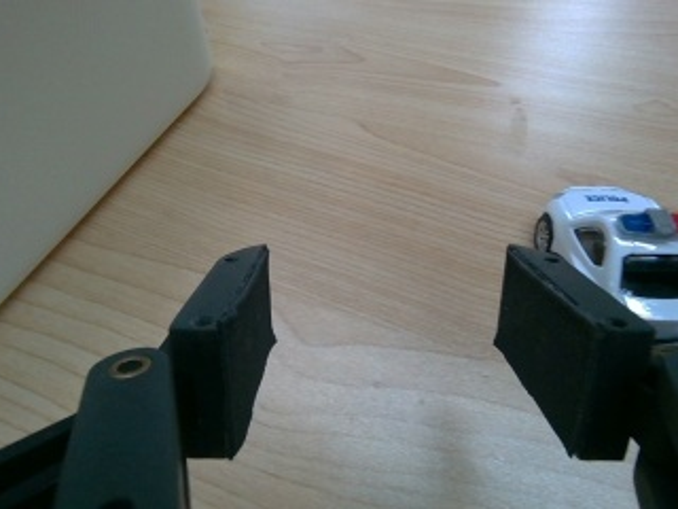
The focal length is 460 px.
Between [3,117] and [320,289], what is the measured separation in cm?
11.6

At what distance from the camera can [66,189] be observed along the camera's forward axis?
0.583 feet

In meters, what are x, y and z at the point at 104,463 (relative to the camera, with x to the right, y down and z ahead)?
(-0.026, 0.023, 0.051)

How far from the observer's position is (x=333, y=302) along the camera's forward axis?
0.543ft

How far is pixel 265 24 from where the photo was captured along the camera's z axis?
0.894 ft

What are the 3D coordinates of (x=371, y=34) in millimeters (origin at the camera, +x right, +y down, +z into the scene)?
(19, -125, 260)

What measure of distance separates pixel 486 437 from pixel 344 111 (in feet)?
0.518

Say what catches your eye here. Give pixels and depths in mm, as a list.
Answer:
- white toy police car [632, 255]: 131 mm

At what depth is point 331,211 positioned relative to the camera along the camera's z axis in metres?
0.189

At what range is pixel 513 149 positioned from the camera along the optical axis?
20.3cm

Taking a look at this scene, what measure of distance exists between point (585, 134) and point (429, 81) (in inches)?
3.11

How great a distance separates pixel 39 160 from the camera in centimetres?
16.2

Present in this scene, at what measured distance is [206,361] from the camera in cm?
7.1

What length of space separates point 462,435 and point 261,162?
13.9 cm

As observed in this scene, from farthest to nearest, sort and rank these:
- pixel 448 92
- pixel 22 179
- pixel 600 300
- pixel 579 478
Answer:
pixel 448 92 > pixel 22 179 > pixel 579 478 > pixel 600 300

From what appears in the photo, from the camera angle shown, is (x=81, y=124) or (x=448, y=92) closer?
(x=81, y=124)

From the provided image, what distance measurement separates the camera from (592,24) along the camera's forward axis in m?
0.255

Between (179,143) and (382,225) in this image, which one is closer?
(382,225)
